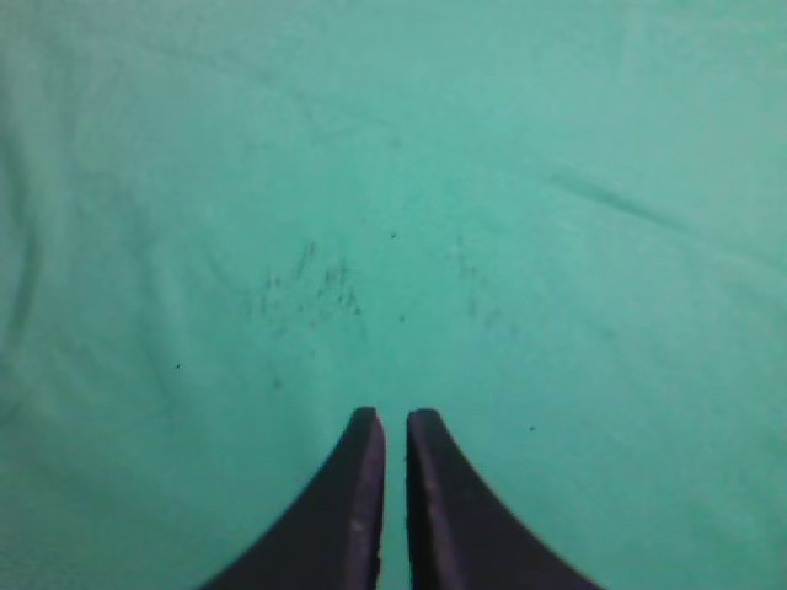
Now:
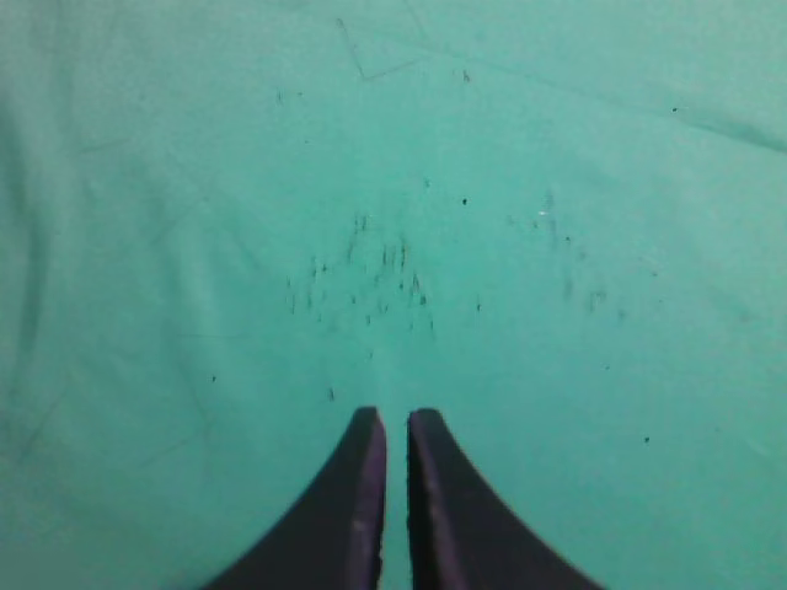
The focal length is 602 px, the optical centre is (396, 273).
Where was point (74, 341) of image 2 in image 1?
[55, 332]
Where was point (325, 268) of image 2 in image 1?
[278, 282]
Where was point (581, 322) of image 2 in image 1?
[481, 334]
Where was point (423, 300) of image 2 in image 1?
[357, 311]
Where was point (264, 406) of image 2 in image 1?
[219, 393]
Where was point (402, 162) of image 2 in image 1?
[346, 202]
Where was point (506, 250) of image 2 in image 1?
[425, 275]
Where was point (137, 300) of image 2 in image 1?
[114, 301]
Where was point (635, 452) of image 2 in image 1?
[519, 437]
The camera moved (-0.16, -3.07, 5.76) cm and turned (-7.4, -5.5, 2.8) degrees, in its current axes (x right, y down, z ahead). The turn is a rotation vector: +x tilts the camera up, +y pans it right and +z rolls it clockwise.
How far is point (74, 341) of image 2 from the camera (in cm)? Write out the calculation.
In image 1: (55, 332)
Lens distortion: small
Without the rotation = (55, 332) rotated by (7.4, 5.5, -2.8) degrees = (131, 267)
Shift in y = 267 - 341 = -74 px
Pixels from centre = 267 - 273 = -6 px
Depth = (focal length * move down - pixels from centre * move ahead) / shift = (602 * (-3.07) - (-6) * 5.76) / (-74) = (-1848.14 - (-34.56)) / (-74) = -1813.58 / (-74) = 24.5 cm
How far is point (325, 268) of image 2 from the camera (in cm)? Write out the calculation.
In image 1: (278, 282)
Lens distortion: small
Without the rotation = (278, 282) rotated by (7.4, 5.5, -2.8) degrees = (335, 209)
Shift in y = 209 - 268 = -59 px
Pixels from centre = 209 - 273 = -64 px
Depth = (focal length * move down - pixels from centre * move ahead) / shift = (602 * (-3.07) - (-64) * 5.76) / (-59) = (-1848.14 - (-368.64)) / (-59) = -1479.5 / (-59) = 25.1 cm
